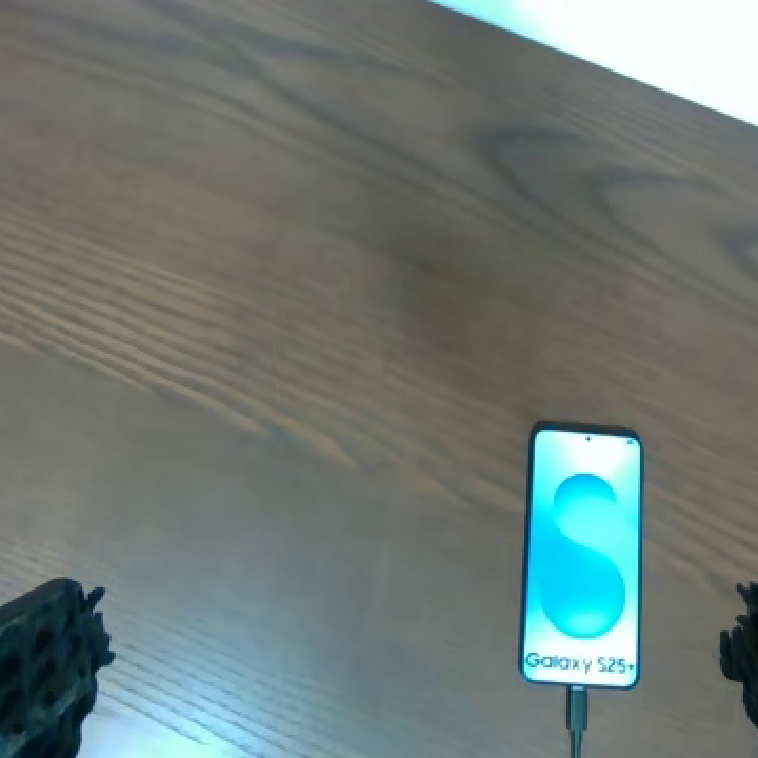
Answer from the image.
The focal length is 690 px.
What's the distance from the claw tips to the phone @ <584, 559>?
36.3 cm

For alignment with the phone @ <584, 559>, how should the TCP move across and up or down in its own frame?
right by 10.9 cm / down by 22.0 cm

